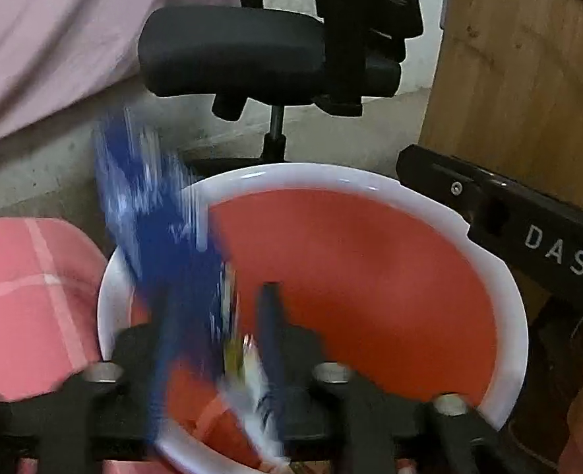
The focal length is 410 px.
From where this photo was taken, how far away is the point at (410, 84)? Along the camera's viewing axis, the point at (410, 84) is 1.90 meters out.
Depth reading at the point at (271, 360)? Looking through the camera, the point at (271, 360) is about 0.09 meters away.
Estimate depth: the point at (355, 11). From the lens, the point at (355, 11) is about 0.45 meters away.
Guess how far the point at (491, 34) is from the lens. The point at (491, 34) is at a depth of 0.55 meters.
